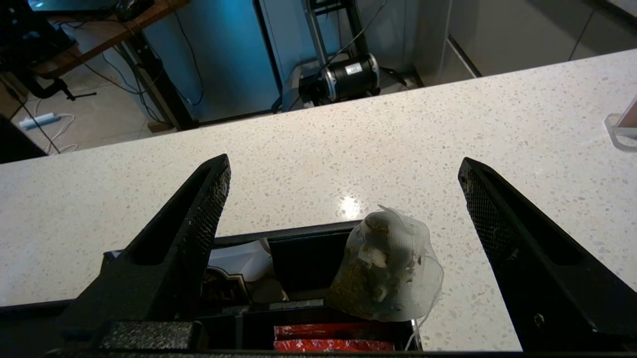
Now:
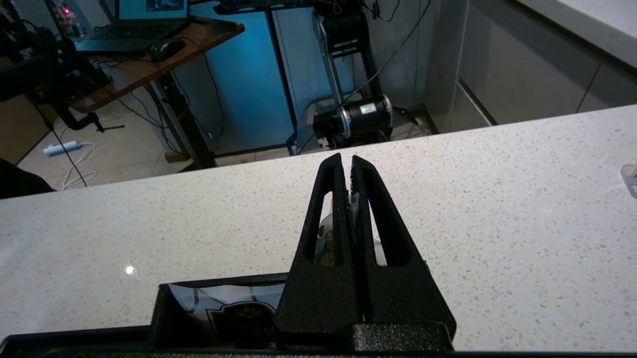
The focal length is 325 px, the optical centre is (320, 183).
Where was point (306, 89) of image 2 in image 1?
[291, 51]
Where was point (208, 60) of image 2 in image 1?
[180, 20]
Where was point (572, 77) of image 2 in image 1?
[563, 27]
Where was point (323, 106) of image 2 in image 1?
[308, 68]
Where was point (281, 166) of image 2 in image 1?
[252, 127]
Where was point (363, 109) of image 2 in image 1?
[348, 70]
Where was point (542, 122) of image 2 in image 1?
[527, 72]
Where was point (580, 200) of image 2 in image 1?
[561, 152]
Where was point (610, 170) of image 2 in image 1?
[594, 120]
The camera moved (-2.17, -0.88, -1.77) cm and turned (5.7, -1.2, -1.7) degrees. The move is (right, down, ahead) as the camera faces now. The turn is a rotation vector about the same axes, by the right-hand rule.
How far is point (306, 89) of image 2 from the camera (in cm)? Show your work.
Same point in image 1: (291, 51)
Lens distortion: small
With the camera's turn undone = (291, 51) rotated by (-5.7, 1.2, 1.7) degrees = (302, 87)
Shift in x = 302 - 306 = -4 px, too small to triangulate
Estimated depth ~ 154.9 cm
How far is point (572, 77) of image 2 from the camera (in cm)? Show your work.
Same point in image 1: (563, 27)
Lens distortion: small
With the camera's turn undone = (563, 27) rotated by (-5.7, 1.2, 1.7) degrees = (568, 70)
Shift in y = 70 - 77 = -7 px, too small to triangulate
Estimated depth ~ 67.4 cm
